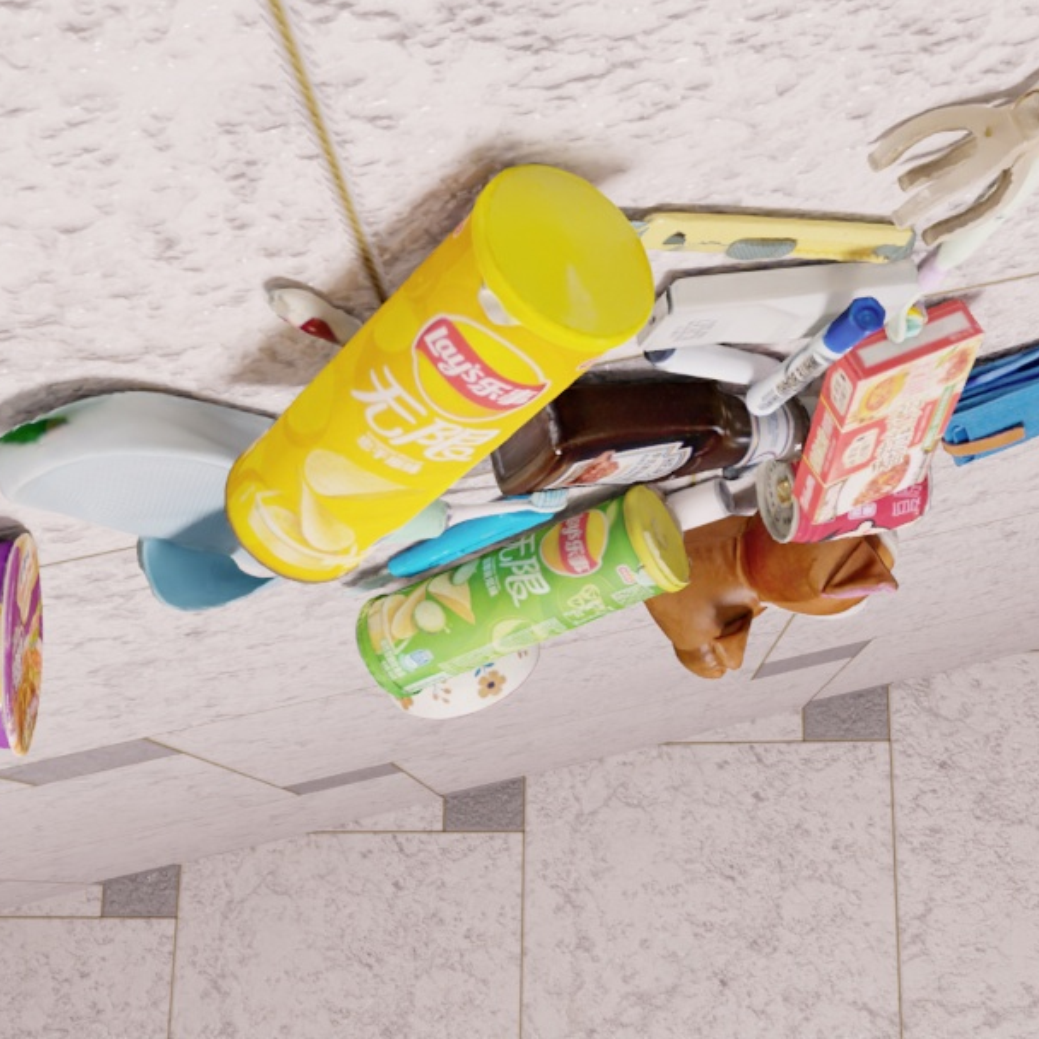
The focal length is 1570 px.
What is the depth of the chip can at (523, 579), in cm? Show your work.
Edges: (363, 662), (680, 530)
Actual size across the view ≈ 22.2 cm
Apparent size = √((680 - 363)² + (662 - 530)²) = 343 px
Distance from the camera = focal length × actual size / apparent size = 1570 × 22.2 / 343 = 101.6 cm
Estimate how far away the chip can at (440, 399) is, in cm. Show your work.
Edges: (615, 204), (258, 561)
Actual size across the view ≈ 19.3 cm
Apparent size = √((615 - 258)² + (561 - 204)²) = 505 px
Distance from the camera = focal length × actual size / apparent size = 1570 × 19.3 / 505 = 60.0 cm
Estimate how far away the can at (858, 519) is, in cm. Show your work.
Edges: (757, 501), (929, 501)
Actual size across the view ≈ 10.7 cm
Apparent size = 929 - 757 = 172 px
Distance from the camera = focal length × actual size / apparent size = 1570 × 10.7 / 172 = 97.7 cm
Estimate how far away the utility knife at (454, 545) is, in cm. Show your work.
Edges: (344, 585), (565, 491)
Actual size across the view ≈ 15.5 cm
Apparent size = √((565 - 344)² + (585 - 491)²) = 240 px
Distance from the camera = focal length × actual size / apparent size = 1570 × 15.5 / 240 = 101.4 cm
